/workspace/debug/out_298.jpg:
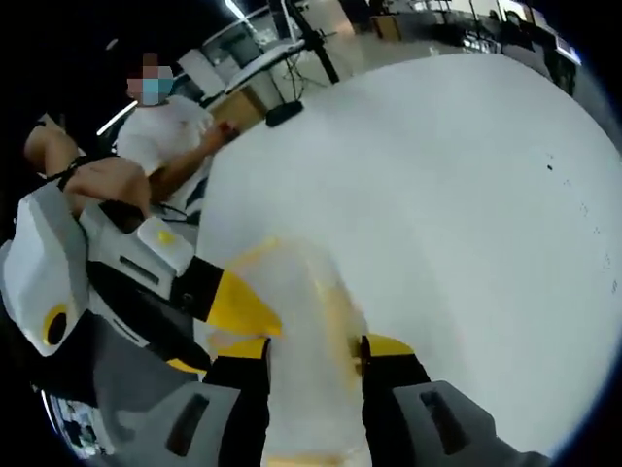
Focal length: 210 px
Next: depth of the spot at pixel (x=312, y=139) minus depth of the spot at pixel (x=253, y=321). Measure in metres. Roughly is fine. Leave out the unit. 0.24
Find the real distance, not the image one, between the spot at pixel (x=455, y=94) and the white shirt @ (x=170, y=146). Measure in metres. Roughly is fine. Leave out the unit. 0.91
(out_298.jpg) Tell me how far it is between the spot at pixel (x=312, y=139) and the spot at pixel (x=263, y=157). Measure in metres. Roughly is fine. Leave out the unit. 0.11
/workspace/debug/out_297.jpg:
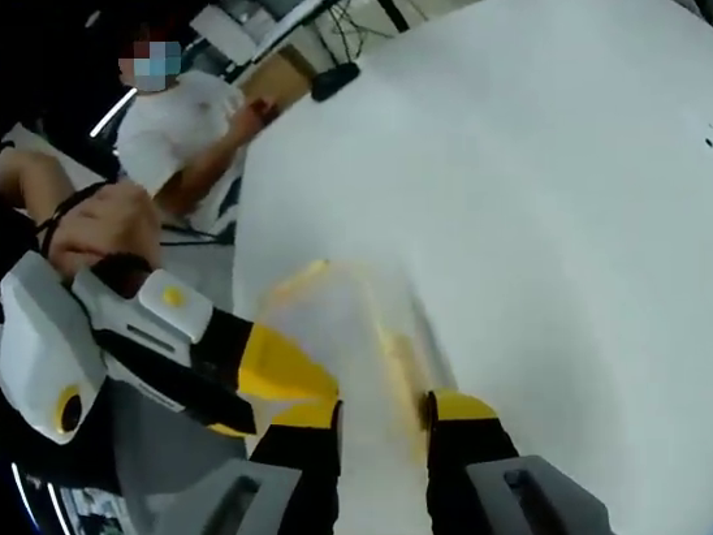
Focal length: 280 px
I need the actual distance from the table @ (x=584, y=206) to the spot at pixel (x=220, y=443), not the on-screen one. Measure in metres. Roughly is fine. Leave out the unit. 0.46
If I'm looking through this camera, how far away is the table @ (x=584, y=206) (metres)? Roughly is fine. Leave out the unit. 0.15
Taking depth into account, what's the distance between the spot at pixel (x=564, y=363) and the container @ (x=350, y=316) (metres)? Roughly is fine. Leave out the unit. 0.17
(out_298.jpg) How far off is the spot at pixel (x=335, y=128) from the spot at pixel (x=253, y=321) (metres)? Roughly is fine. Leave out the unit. 0.34
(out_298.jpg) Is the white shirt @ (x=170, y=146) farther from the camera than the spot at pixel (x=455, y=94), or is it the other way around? white shirt @ (x=170, y=146)
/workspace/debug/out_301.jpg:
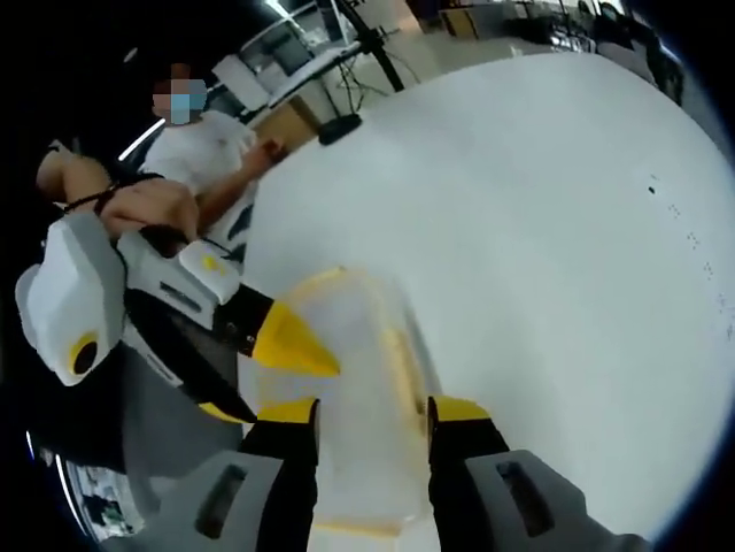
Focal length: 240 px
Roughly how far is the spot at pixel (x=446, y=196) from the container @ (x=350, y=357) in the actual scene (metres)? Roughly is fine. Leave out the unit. 0.20
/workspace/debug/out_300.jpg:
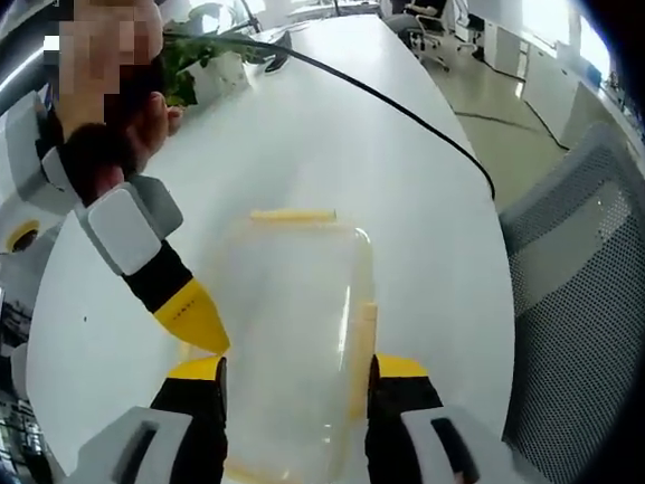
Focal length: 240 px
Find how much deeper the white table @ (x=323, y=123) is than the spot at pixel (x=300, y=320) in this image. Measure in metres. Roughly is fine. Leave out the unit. 0.14
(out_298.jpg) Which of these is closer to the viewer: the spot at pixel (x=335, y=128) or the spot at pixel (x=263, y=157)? spot at pixel (x=335, y=128)
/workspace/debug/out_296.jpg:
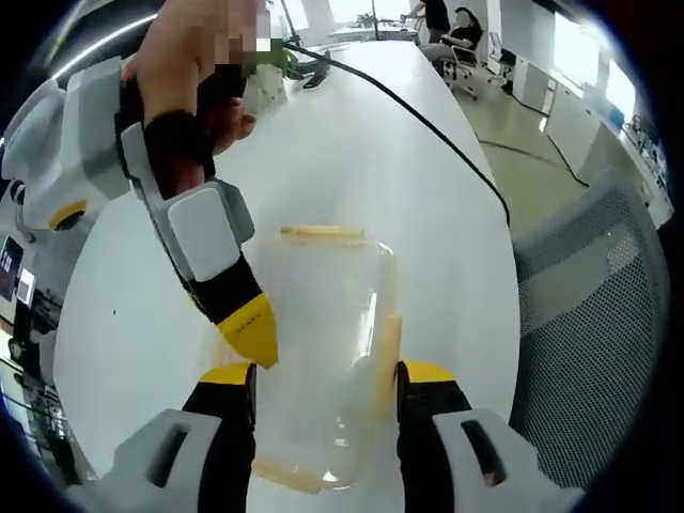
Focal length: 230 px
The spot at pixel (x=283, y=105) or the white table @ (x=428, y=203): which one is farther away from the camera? spot at pixel (x=283, y=105)
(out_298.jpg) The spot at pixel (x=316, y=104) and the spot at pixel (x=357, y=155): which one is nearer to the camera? spot at pixel (x=357, y=155)
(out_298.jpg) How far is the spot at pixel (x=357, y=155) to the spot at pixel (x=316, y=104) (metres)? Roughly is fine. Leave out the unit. 0.25
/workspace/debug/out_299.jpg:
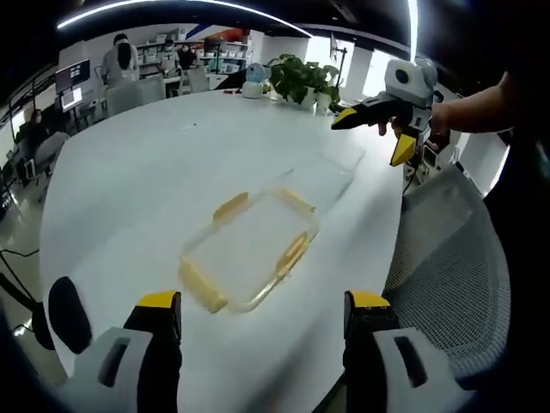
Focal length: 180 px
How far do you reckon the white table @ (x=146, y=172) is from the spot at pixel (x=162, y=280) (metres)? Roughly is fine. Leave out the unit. 0.23
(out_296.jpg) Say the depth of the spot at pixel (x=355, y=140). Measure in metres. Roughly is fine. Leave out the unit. 0.34
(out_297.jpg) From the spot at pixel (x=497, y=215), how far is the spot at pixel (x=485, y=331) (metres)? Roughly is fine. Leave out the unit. 0.09
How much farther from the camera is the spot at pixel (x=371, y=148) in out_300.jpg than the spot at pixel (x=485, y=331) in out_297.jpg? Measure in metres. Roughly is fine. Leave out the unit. 0.12
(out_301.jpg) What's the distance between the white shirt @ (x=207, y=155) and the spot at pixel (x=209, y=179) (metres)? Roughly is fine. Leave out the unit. 0.09
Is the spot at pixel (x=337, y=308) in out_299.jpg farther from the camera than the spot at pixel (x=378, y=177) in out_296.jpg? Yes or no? no
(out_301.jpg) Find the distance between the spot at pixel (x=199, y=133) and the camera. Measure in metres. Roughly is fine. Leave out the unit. 0.56
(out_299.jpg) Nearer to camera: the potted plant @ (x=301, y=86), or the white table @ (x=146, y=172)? white table
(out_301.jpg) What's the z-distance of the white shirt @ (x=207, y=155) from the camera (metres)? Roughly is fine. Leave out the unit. 0.60
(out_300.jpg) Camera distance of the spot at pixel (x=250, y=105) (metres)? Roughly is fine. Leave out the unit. 0.45
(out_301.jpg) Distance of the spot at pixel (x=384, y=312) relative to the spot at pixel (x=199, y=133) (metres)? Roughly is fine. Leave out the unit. 0.88
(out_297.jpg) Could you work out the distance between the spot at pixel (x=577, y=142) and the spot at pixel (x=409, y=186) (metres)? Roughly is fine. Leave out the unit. 0.17
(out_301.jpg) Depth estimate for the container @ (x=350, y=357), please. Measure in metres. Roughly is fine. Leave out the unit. 0.22
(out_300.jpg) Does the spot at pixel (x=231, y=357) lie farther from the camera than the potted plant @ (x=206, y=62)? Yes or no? no
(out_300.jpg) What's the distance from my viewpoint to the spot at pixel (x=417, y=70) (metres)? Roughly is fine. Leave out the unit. 0.40
